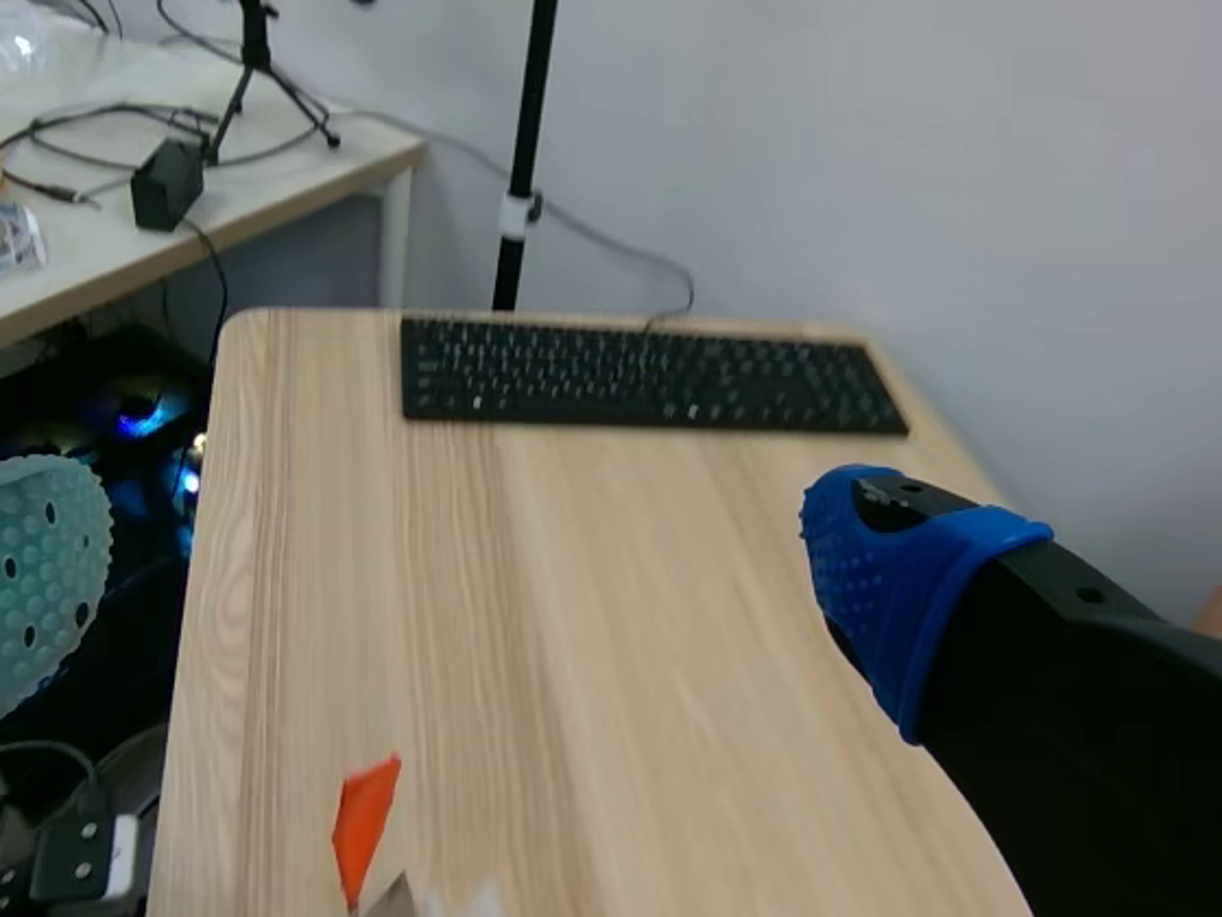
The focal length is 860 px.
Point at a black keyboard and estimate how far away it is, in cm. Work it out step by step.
Position in the image: (651, 370)
Endpoints: (403, 367), (887, 387)
Apparent size = sqrt((887 - 403)^2 + (387 - 367)^2) = 484 px
Real size ≈ 40.5 cm
Distance = focal length * real size / apparent size = 860 * 40.5 / 484 = 72.0 cm
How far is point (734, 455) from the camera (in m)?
0.650
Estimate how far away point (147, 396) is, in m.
0.961
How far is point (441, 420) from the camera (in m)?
0.631
